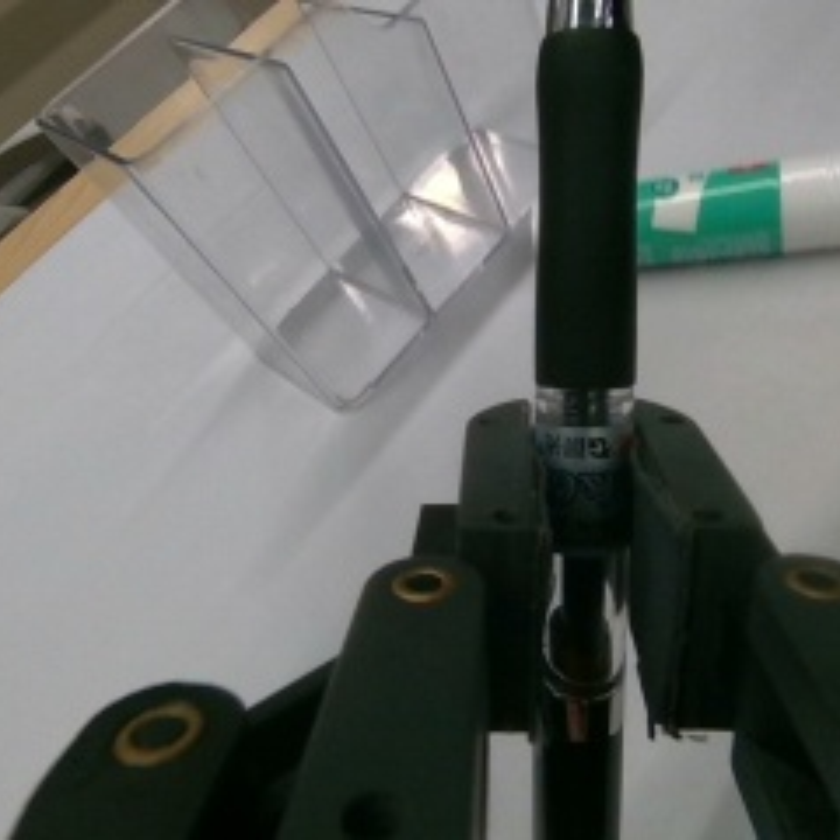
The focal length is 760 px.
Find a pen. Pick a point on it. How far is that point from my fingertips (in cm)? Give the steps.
Where the fingertips would meet: pixel (559, 470), depth ≈ 11.4 cm
Pen: pixel (589, 78), depth ≈ 8.3 cm
Forward = object depth − fingertip depth = 8.3 − 11.4 = -3.1 cm
Right of the fingertips ≈ 0.1 cm
Down from the fingertips ≈ -4.5 cm
Total distance = √(forward² + right² + down²) = √((-3.1)² + 0.1² + (-4.5)²) = 5.5 cm
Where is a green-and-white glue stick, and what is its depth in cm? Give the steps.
Position in the image: (789, 204)
Edges: (754, 166), (764, 253)
Size in pixels = √((764 − 754)² + (253 − 166)²) = 88 px
Actual size ≈ 2.4 cm
Depth = focal length × actual size / size in pixels = 760 × 2.4 / 88 = 20.7 cm
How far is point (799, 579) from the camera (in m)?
0.070
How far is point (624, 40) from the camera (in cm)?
8.3
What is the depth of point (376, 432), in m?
0.236
